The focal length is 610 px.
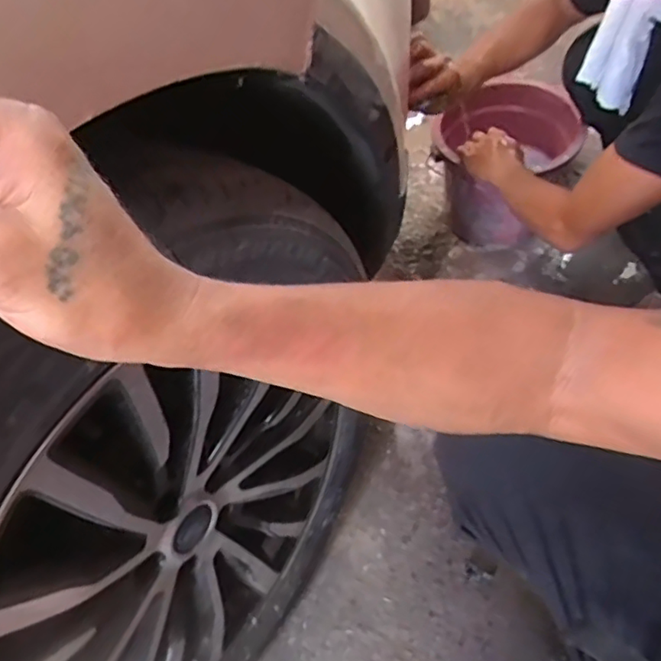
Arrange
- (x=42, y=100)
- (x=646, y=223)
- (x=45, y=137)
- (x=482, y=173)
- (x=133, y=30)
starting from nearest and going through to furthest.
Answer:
(x=45, y=137), (x=42, y=100), (x=133, y=30), (x=646, y=223), (x=482, y=173)

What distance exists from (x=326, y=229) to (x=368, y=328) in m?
0.311

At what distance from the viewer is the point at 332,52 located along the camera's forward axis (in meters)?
0.495

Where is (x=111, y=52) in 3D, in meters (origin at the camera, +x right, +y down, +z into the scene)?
(-0.107, -0.134, 0.312)

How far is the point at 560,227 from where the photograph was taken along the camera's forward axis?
2.721 ft

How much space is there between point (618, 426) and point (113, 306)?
0.851 feet

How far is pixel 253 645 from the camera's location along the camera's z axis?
2.520ft

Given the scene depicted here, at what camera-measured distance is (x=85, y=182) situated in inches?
9.12

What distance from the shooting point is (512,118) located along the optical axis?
4.067 ft

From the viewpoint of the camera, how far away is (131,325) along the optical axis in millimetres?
239

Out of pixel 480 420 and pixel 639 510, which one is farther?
pixel 639 510

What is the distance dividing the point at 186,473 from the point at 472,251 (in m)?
0.852

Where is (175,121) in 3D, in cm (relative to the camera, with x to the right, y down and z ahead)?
(-11.1, -14.9, 45.7)

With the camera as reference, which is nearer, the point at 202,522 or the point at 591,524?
the point at 591,524

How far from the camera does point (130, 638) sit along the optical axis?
569mm

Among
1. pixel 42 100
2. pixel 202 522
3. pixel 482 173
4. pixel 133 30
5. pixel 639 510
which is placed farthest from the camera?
pixel 482 173

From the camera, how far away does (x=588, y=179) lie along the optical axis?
0.784 metres

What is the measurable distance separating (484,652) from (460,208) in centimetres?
80.9

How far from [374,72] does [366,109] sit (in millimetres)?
32

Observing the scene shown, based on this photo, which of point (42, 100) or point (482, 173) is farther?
point (482, 173)

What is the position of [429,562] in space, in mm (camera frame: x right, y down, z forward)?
(147, 342, 874)

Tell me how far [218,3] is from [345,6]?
0.506 feet

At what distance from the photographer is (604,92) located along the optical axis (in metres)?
0.919
